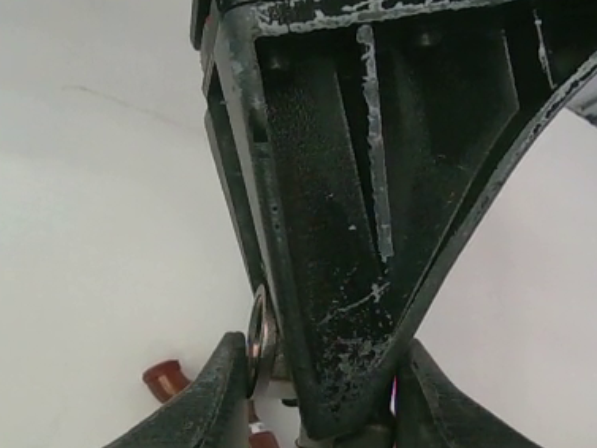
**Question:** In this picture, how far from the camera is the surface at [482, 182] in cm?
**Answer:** 12.4

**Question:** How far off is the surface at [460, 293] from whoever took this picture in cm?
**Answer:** 48.4

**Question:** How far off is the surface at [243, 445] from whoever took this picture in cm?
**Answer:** 11.2

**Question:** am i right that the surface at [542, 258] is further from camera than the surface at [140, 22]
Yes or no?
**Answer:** yes

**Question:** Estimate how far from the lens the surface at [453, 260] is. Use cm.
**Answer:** 12.6

